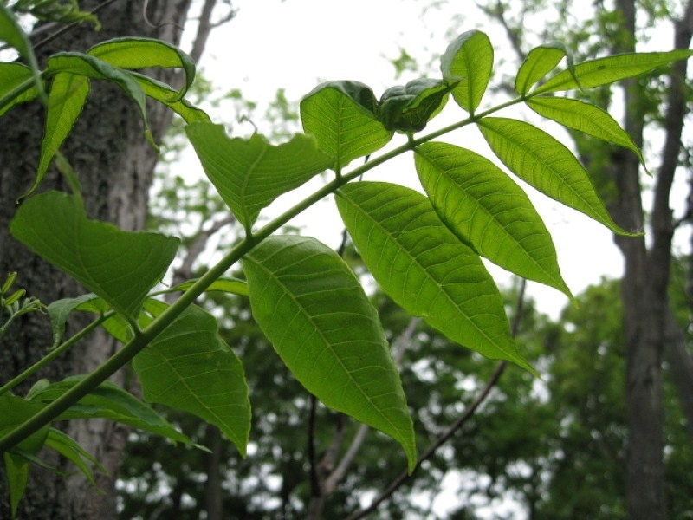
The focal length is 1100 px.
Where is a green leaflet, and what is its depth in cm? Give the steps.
Pixel: (328, 333)
Edges: (264, 241), (415, 463)
Span in pixels = √((415 - 264)² + (463 - 241)²) = 268 px
Real span ≈ 9.3 cm
Distance from the camera = focal length · real span / span in pixels = 1100 · 9.3 / 268 = 38.2 cm
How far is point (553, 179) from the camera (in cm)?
40.2
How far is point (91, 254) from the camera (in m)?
0.320
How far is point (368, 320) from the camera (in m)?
0.379
